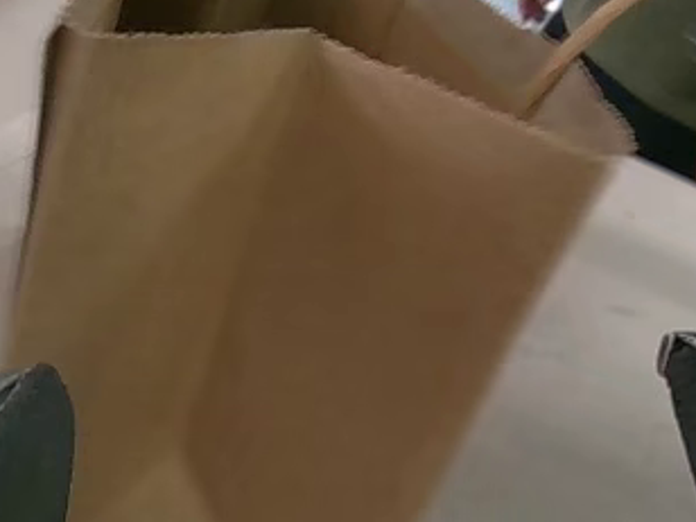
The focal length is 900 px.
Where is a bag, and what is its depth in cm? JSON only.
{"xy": [306, 215], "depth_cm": 17.0}
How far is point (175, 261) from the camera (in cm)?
17.1
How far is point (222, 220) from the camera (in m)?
0.172
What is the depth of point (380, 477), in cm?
17.5
